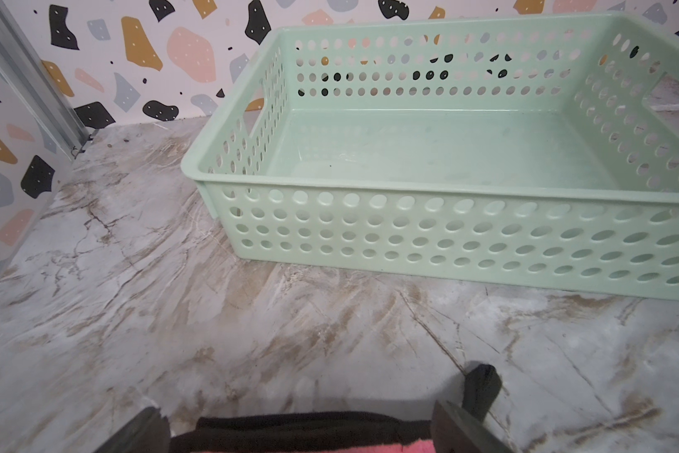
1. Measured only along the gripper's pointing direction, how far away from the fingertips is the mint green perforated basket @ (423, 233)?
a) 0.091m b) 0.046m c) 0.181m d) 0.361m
a
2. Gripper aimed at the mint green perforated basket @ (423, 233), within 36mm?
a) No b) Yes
a
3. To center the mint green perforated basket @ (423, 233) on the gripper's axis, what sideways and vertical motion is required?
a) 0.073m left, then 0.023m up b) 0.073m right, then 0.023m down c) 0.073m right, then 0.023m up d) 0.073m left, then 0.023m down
c
